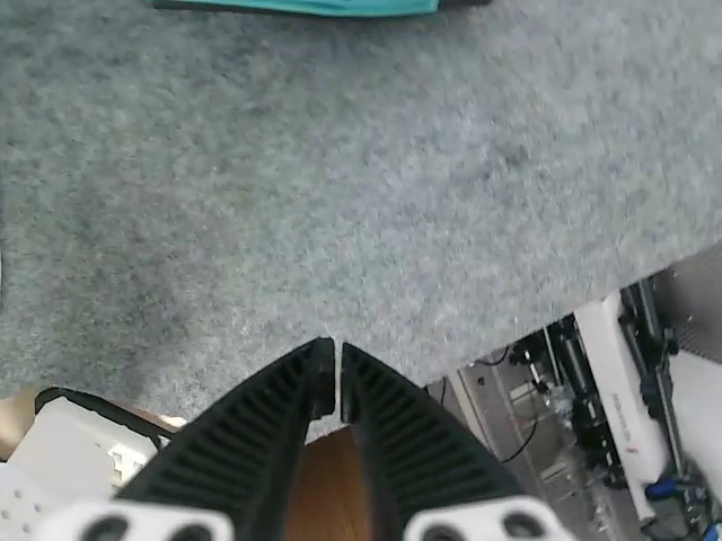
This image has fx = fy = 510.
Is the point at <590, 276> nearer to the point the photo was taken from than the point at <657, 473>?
Yes

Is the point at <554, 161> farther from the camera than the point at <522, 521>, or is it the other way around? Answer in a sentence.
The point at <554, 161> is further away.

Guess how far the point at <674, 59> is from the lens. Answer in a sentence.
The point at <674, 59> sits about 11.0 in away.

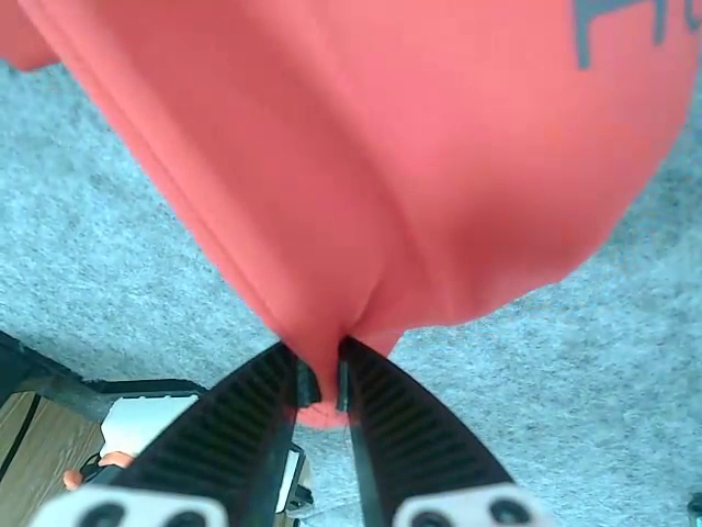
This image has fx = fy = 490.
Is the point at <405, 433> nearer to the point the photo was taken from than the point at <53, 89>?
Yes

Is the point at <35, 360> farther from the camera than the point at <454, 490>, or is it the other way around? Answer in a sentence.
The point at <35, 360> is further away.

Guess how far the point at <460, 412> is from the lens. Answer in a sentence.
The point at <460, 412> sits about 8.3 in away.

